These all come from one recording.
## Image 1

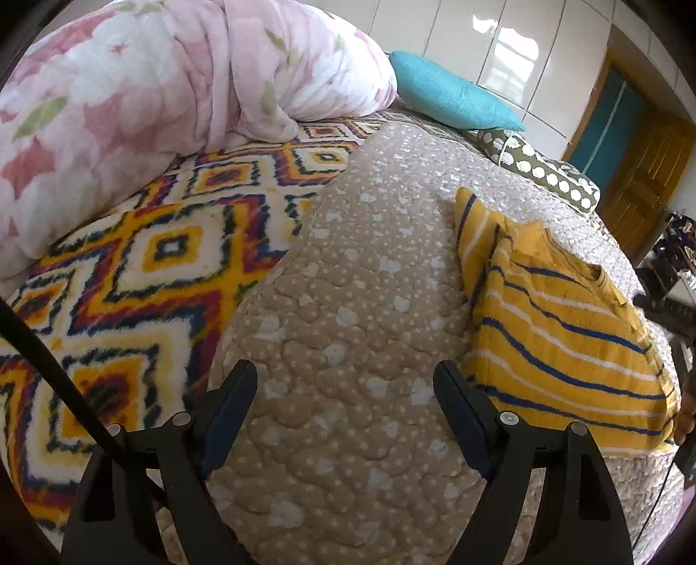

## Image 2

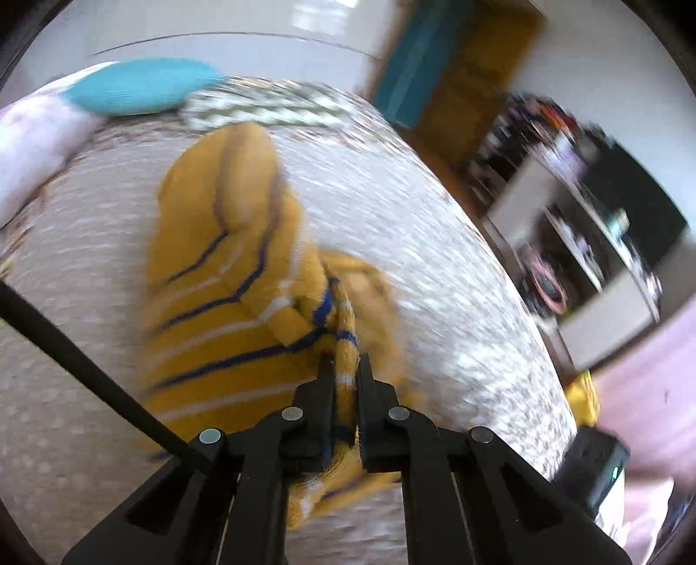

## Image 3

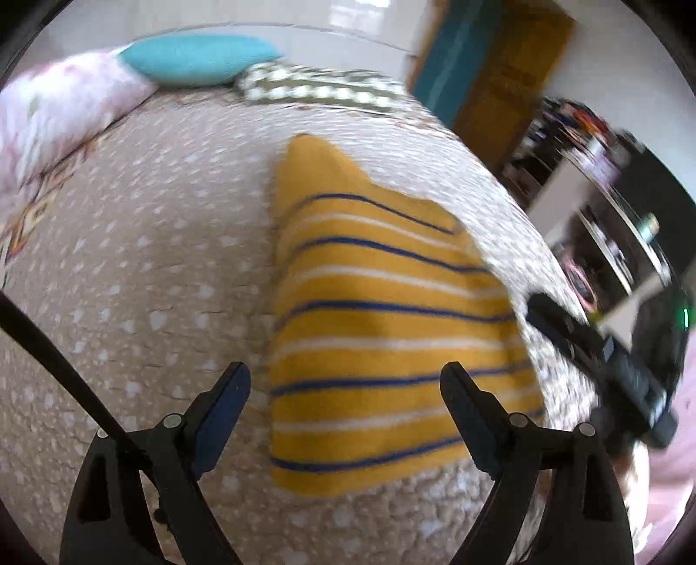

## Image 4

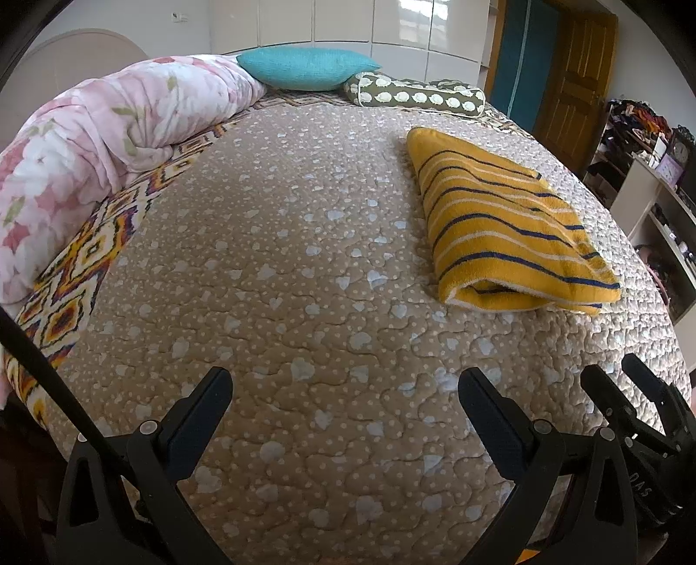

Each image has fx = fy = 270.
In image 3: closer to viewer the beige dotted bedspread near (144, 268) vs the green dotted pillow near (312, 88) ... The beige dotted bedspread.
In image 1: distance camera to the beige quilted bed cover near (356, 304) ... 17.1 centimeters.
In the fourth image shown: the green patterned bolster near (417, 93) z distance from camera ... 58.3 centimeters.
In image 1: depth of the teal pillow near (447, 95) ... 50.4 centimeters.
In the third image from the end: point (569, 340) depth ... 105.4 centimeters.
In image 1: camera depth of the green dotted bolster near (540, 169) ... 51.5 centimeters.
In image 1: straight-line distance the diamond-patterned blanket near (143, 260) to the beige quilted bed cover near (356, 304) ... 16.6 centimeters.
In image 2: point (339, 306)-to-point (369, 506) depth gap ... 4.2 centimeters.
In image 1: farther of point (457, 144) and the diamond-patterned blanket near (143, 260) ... Point (457, 144).
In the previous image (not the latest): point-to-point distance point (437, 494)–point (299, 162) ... 31.3 centimeters.
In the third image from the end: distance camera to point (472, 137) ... 198.1 centimeters.
